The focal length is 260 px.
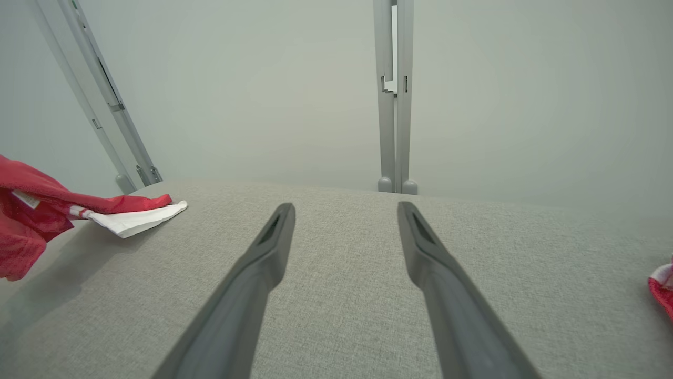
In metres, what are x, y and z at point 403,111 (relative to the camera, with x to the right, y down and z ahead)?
(0.157, -0.180, 0.614)

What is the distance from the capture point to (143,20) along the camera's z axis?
0.75 meters

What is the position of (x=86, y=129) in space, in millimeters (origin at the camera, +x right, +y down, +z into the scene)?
(-881, -207, 880)

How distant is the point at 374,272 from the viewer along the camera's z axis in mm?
265

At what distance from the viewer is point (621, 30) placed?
0.41 m

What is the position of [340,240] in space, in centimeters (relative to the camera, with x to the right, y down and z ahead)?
(0.5, 6.4, 31.5)

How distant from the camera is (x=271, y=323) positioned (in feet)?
0.75

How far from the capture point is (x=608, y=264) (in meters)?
0.24

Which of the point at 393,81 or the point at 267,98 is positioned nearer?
the point at 393,81

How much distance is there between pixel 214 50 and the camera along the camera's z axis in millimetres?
724

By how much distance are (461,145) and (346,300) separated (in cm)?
49.6

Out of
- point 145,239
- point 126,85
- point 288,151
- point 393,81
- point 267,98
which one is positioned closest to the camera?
point 145,239

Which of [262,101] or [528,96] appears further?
[262,101]

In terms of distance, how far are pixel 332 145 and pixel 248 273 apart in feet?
2.21

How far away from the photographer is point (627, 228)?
0.29m

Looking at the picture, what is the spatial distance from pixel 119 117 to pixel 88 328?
40.51 inches

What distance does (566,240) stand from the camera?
0.28 metres

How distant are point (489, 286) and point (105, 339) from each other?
1.197 feet

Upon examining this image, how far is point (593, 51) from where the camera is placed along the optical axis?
1.431ft

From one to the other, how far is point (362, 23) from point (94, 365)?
0.68 m

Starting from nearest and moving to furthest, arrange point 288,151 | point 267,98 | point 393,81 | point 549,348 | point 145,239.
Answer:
point 549,348
point 145,239
point 393,81
point 267,98
point 288,151

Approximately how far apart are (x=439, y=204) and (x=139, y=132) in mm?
1157

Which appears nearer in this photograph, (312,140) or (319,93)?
(319,93)
